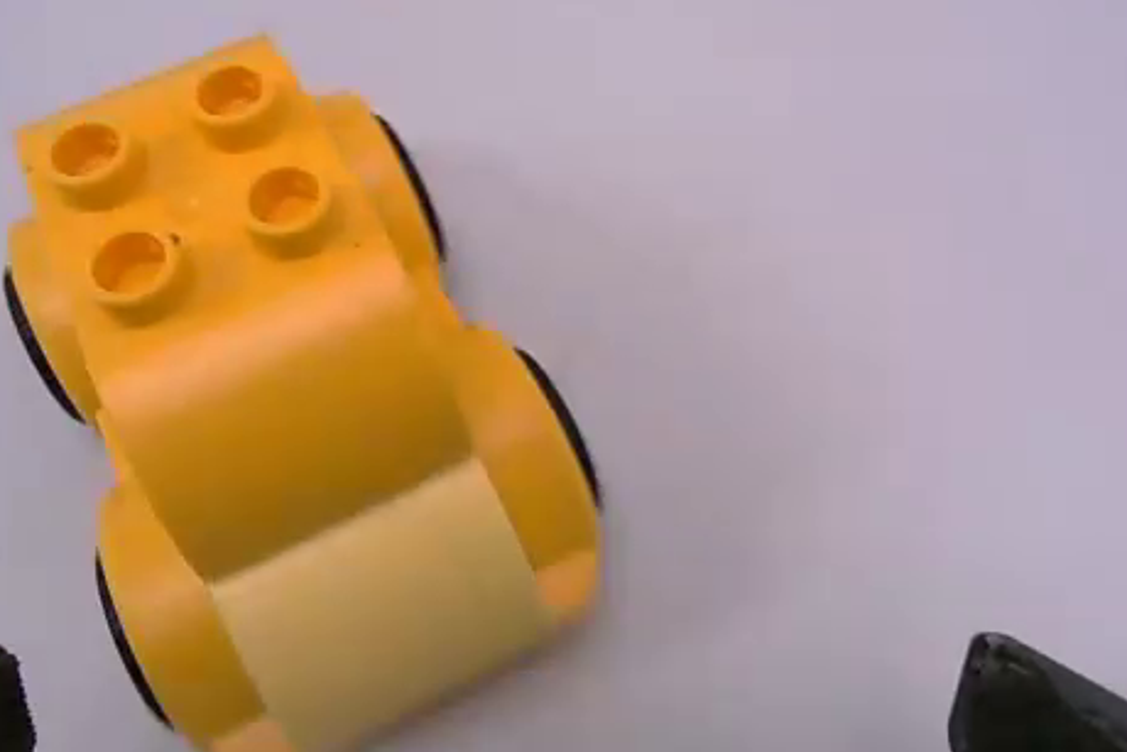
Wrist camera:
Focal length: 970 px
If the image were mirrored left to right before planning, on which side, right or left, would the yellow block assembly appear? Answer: Right
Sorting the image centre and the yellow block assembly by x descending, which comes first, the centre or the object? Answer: The centre
